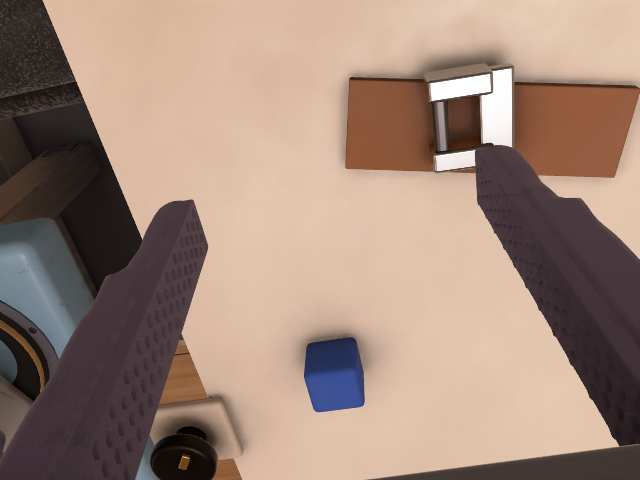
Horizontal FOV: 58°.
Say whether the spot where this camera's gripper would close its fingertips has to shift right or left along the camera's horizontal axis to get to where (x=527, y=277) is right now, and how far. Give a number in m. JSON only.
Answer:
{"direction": "right", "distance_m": 0.041}

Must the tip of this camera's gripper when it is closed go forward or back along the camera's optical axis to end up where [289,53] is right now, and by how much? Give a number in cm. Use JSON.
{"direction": "forward", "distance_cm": 13.0}

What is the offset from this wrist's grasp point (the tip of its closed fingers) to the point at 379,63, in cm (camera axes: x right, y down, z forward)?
(2.6, -8.0, 13.1)

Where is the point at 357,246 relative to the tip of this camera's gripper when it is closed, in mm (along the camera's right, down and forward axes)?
(19, 16, 186)

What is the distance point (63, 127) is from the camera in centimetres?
94.9

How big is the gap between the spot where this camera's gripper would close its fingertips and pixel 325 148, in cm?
16.1

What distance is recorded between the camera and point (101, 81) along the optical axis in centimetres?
30.9

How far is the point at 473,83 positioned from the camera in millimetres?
278

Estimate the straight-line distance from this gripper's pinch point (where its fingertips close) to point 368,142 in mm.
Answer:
153

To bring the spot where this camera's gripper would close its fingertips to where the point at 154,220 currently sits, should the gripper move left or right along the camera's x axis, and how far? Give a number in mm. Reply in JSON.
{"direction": "left", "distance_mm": 50}

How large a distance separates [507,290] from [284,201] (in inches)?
6.05

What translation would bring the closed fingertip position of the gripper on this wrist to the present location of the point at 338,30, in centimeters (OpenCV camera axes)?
(0.5, -9.5, 12.4)

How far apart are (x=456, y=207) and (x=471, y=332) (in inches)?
3.76

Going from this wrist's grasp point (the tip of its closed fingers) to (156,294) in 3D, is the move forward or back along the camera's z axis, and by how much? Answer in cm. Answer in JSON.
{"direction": "back", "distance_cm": 4.1}

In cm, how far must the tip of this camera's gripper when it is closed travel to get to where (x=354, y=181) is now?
16.7

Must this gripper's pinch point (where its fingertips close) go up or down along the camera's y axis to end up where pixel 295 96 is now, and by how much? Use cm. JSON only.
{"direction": "up", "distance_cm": 6.6}

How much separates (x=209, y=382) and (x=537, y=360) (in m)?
0.232

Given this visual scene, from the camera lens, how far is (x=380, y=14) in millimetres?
287

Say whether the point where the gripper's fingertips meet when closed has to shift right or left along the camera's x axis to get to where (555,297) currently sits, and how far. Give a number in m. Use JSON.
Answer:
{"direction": "right", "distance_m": 0.040}

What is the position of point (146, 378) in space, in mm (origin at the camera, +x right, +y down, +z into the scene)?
(-34, 27, 112)
